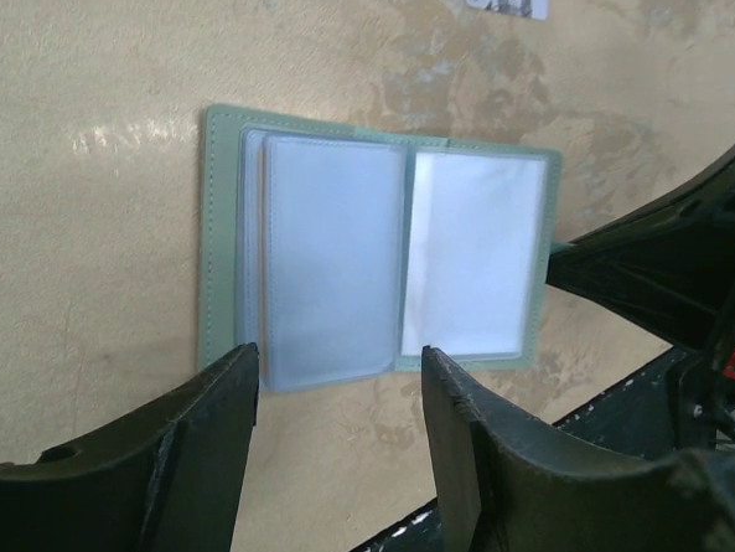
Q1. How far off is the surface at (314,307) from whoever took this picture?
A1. Around 19.0 cm.

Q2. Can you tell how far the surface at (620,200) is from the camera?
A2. Around 29.7 cm.

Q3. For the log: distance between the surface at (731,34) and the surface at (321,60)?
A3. Around 32.1 cm.

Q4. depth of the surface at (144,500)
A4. Around 7.0 cm.

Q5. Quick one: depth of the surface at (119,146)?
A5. Around 15.3 cm.

